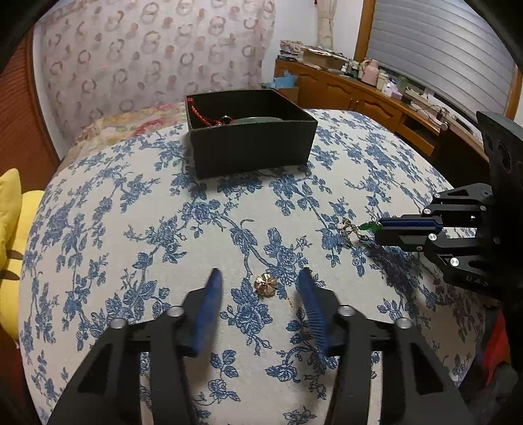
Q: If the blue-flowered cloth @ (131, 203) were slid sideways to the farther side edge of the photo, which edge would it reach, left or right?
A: right
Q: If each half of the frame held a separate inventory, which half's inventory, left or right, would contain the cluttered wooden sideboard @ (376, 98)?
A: right
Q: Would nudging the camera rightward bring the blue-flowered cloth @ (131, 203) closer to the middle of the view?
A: no
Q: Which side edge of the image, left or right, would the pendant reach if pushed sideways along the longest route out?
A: left
